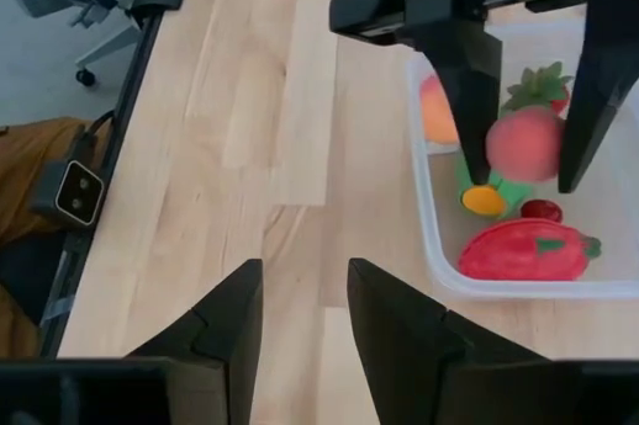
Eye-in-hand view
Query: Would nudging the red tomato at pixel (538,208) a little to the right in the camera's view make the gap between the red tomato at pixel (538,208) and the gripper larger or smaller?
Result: Larger.
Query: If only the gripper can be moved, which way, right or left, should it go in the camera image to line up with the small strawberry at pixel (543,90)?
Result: Right.
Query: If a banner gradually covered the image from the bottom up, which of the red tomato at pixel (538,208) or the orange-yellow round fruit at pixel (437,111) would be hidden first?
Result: The red tomato.
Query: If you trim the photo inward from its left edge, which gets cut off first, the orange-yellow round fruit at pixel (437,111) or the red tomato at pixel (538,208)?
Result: The orange-yellow round fruit.
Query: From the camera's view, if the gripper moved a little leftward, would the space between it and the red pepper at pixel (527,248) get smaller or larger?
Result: Larger.
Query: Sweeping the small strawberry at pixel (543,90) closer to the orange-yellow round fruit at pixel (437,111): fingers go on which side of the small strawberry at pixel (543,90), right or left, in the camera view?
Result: Right.
